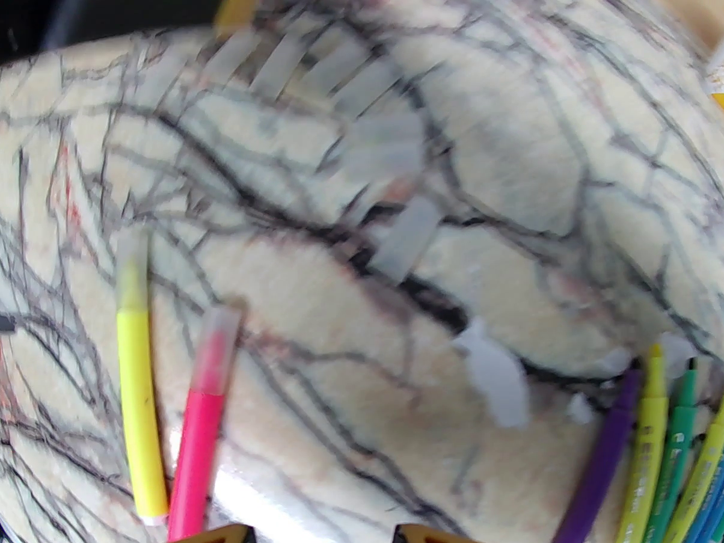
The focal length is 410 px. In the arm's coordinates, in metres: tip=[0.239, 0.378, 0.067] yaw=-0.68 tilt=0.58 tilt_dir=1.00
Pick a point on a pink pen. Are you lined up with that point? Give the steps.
Pink pen: pixel (196, 433)
Spot straight below the gripper: (345, 449)
Gap right in the picture ≈ -0.060 m
Gap up in the picture ≈ 0.006 m
Picture right, in the arm's axes = (cos(yaw), sin(yaw)) = (cos(-0.68), sin(-0.68)) = (0.778, -0.629)
Picture up, in the arm's axes = (-sin(yaw), cos(yaw)) = (0.629, 0.778)
Move = gap right × picture right + gap up × picture up = -0.060 × (0.778, -0.629) + 0.006 × (0.629, 0.778) = (-0.043, 0.042) m
New position = tip + move = (0.239, 0.378) + (-0.043, 0.042) = (0.196, 0.420) m
Length of the move = √((-0.043)² + 0.042²) = 0.060 m
Lined up (within 0.02 m)? 0.060 ≥ 0.02, so no
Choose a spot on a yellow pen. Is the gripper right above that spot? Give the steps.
Yellow pen: pixel (138, 391)
Spot straight below the gripper: (345, 449)
Gap right in the picture ≈ -0.089 m
Gap up in the picture ≈ 0.022 m
Picture right, in the arm's axes = (cos(yaw), sin(yaw)) = (cos(-0.68), sin(-0.68)) = (0.778, -0.629)
Picture up, in the arm's axes = (-sin(yaw), cos(yaw)) = (0.629, 0.778)
Move = gap right × picture right + gap up × picture up = -0.089 × (0.778, -0.629) + 0.022 × (0.629, 0.778) = (-0.055, 0.073) m
New position = tip + move = (0.239, 0.378) + (-0.055, 0.073) = (0.184, 0.451) m
Length of the move = √((-0.055)² + 0.073²) = 0.091 m
Lined up (within 0.02 m)? 0.091 ≥ 0.02, so no
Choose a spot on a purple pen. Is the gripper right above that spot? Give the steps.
Purple pen: pixel (599, 475)
Spot straight below the gripper: (345, 449)
Gap right in the picture ≈ 0.115 m
Gap up in the picture ≈ -0.021 m
Picture right, in the arm's axes = (cos(yaw), sin(yaw)) = (cos(-0.68), sin(-0.68)) = (0.778, -0.629)
Picture up, in the arm's axes = (-sin(yaw), cos(yaw)) = (0.629, 0.778)
Move = gap right × picture right + gap up × picture up = 0.115 × (0.778, -0.629) + (-0.021) × (0.629, 0.778) = (0.076, -0.089) m
New position = tip + move = (0.239, 0.378) + (0.076, -0.089) = (0.315, 0.289) m
Length of the move = √(0.076² + (-0.089)²) = 0.117 m
Lined up (within 0.02 m)? 0.117 ≥ 0.02, so no
